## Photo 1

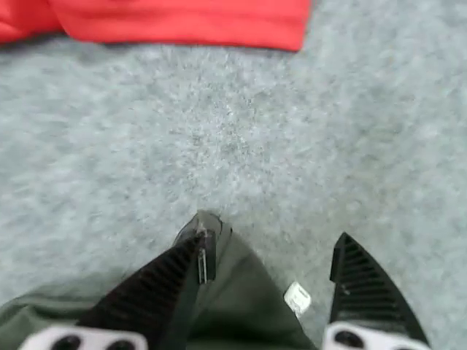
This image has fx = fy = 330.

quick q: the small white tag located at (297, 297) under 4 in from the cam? No
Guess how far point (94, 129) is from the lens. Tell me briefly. Somewhere near 5.6 in.
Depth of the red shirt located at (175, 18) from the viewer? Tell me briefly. 5.3 in or so.
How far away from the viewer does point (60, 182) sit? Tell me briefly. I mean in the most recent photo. Point (60, 182) sits about 5.6 in away.
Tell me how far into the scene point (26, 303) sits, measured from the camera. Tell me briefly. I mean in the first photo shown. It's about 5.9 in away.
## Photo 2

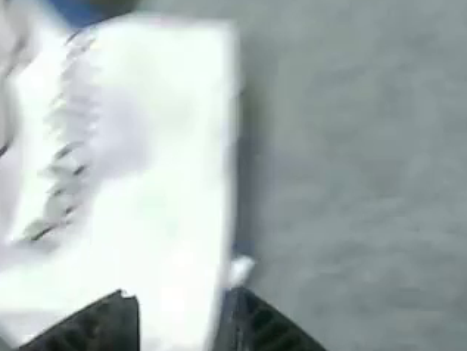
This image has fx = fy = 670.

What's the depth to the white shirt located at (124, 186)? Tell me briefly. It's roughly 12.2 in from the lens.
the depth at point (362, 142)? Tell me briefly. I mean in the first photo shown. It's roughly 6.7 in from the lens.
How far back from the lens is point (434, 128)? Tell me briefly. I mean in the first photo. It's about 6.9 in away.
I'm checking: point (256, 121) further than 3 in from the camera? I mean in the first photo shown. Yes
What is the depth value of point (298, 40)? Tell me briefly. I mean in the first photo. Approximately 5.7 in.
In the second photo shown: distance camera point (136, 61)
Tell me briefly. It's 13.0 in away.
